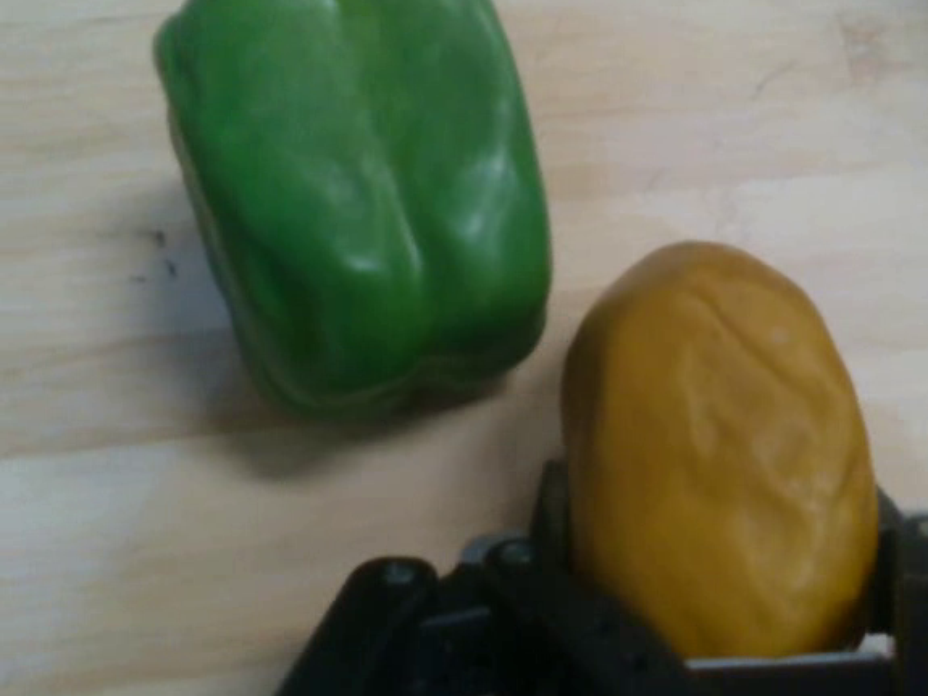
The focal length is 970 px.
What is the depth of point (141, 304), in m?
0.21
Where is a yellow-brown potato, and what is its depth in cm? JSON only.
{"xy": [727, 496], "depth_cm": 13.8}
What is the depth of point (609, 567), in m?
0.14
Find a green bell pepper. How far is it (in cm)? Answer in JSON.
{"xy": [349, 123], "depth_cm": 16.7}
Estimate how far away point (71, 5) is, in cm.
23.9
